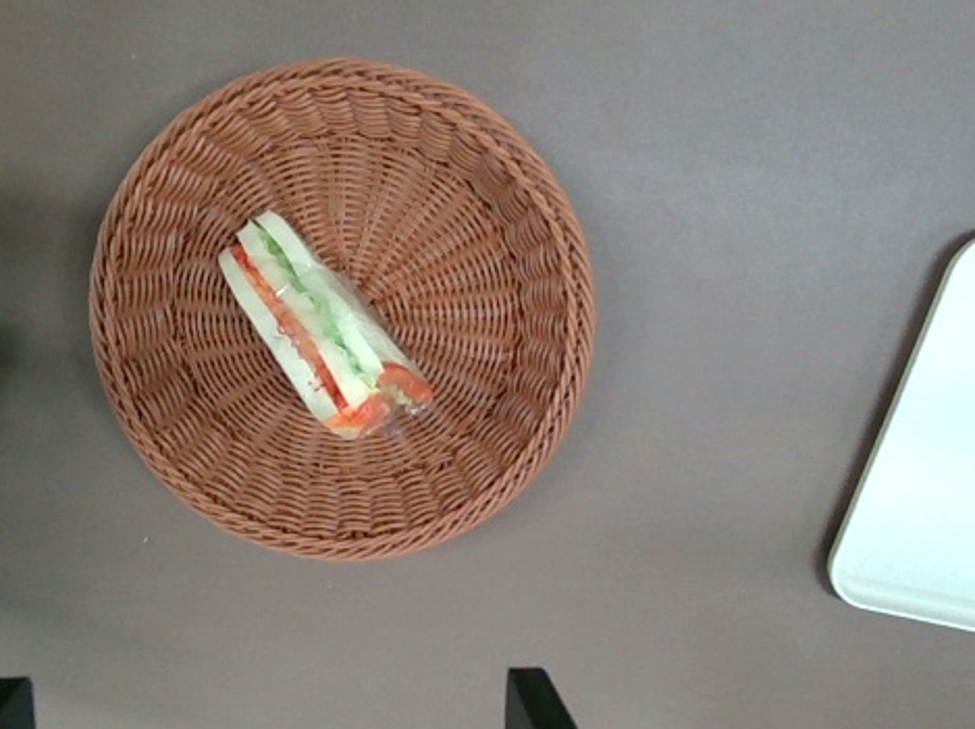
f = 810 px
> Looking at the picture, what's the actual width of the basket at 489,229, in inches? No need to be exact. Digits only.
11
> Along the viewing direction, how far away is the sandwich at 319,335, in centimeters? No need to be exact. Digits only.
42
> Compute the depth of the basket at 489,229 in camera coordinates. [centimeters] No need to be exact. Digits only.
49
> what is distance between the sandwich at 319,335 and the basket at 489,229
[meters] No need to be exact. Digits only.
0.14
